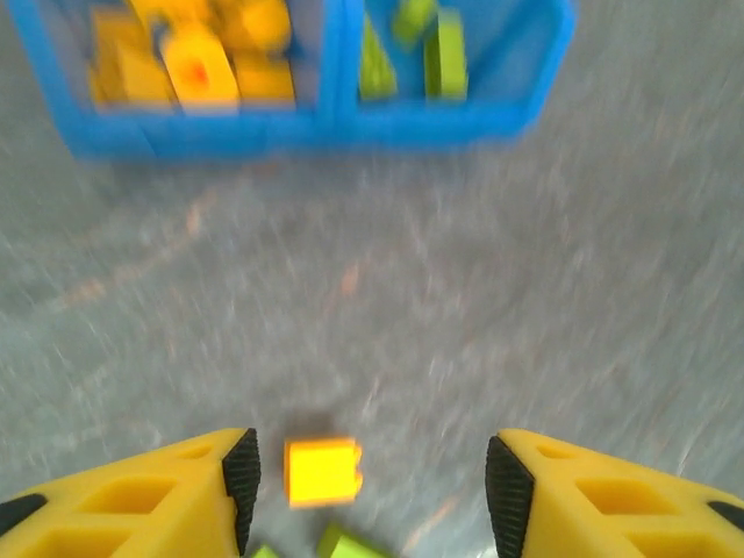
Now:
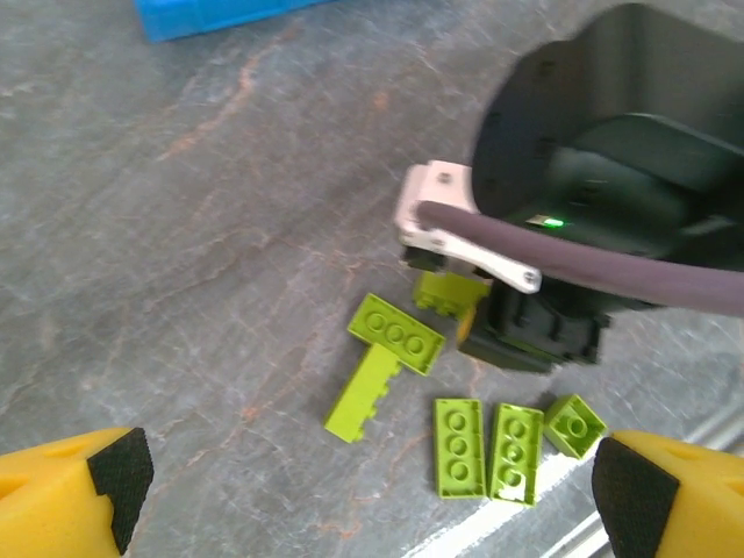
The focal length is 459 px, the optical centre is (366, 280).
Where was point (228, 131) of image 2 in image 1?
[152, 286]
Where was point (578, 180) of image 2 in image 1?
moved
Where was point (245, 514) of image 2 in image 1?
out of view
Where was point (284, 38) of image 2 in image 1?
[256, 175]
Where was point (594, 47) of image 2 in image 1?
moved
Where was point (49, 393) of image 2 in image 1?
out of view
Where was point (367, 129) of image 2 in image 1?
[324, 315]
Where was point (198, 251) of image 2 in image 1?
[66, 444]
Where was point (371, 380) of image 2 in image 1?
out of view
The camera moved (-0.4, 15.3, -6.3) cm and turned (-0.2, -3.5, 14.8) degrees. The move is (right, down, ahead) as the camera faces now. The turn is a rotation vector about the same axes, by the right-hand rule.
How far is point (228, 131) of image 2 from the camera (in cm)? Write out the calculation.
Same point in image 1: (152, 286)
Lens distortion: small
Corrected for the turn = (152, 286) rotated by (0.2, 3.5, -14.8) degrees = (193, 334)
Shift in y = 334 - 131 = 203 px
Pixels from centre = 334 - 280 = 54 px
Depth = (focal length · move down - pixels from centre · move ahead) / shift = (459 · 15.3 - 54 · (-6.3)) / 203 = (7022.7 - (-340.2)) / 203 = 7362.9 / 203 = 36.3 cm
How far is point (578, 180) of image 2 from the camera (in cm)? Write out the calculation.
Same point in image 1: it moved, so can't triangulate
Depth by eye ≈ 12.9 cm
